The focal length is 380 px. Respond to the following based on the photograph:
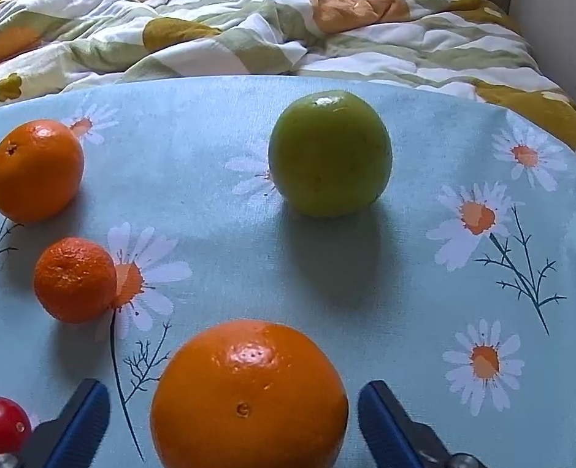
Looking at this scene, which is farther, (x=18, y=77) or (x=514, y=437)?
(x=18, y=77)

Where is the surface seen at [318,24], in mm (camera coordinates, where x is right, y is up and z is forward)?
(68, 390, 621)

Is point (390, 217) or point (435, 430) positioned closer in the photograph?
point (435, 430)

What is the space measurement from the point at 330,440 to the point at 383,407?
1.7cm

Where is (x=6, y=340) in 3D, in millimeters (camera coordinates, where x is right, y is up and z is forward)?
(-135, -48, 139)

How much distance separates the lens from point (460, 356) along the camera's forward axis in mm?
138

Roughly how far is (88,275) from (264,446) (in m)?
0.095

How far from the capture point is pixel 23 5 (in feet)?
1.972

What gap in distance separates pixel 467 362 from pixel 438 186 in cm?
9.0

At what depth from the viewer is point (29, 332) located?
142 millimetres

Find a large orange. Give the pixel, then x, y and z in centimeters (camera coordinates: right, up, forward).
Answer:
(249,415), at (-0.8, -4.3, 8.3)

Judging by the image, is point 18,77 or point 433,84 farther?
point 18,77

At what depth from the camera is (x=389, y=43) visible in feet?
2.050

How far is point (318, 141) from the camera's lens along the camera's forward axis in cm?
14.4

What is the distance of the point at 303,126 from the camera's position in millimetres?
146

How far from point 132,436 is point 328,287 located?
99mm

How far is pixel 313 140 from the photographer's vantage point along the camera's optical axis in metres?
0.144

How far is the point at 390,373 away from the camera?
13.5 centimetres
